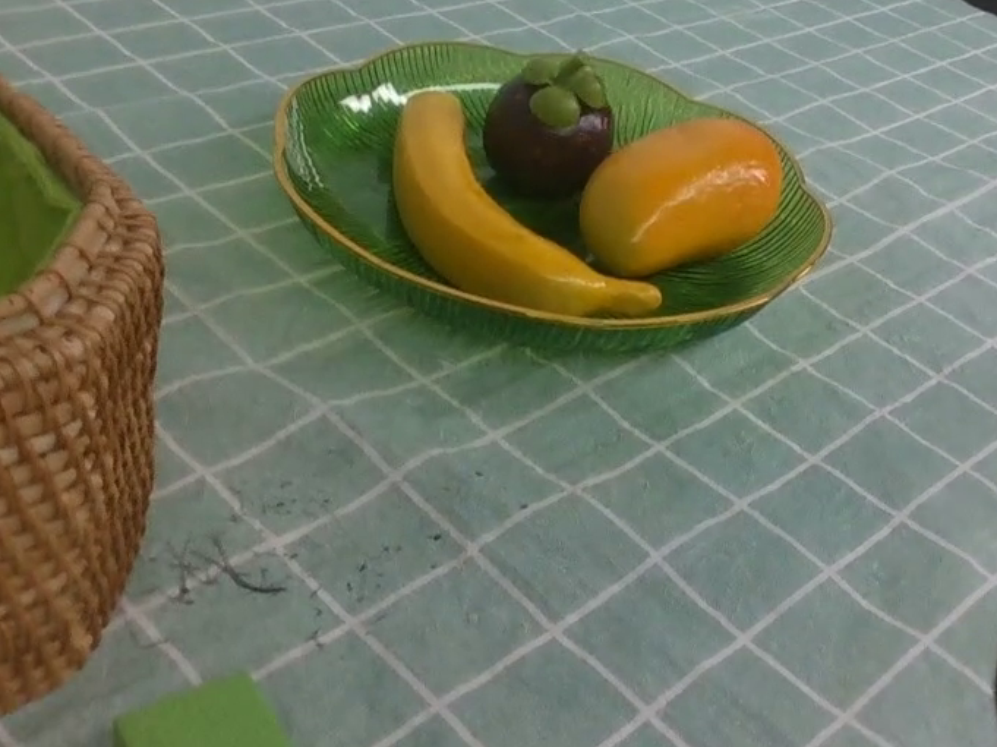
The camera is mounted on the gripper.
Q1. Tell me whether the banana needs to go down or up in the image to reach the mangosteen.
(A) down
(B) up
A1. B

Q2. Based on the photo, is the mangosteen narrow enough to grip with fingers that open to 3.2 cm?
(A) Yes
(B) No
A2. B

